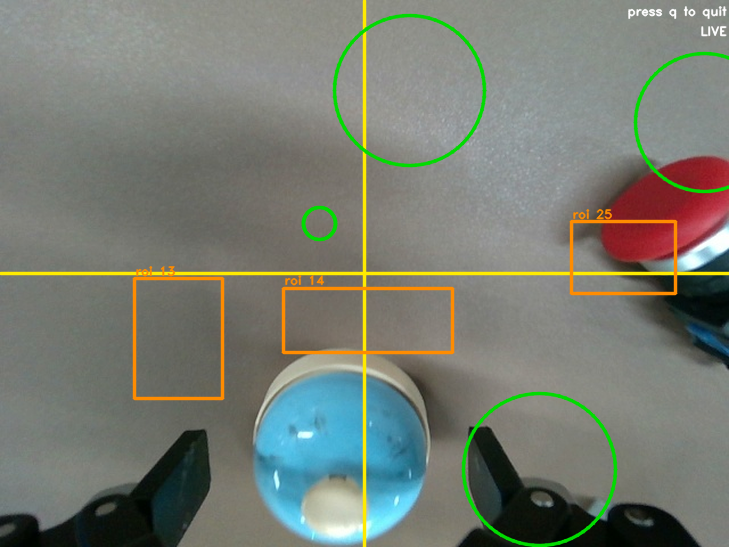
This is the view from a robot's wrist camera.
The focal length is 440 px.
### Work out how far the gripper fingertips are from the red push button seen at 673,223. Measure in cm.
12.9 cm

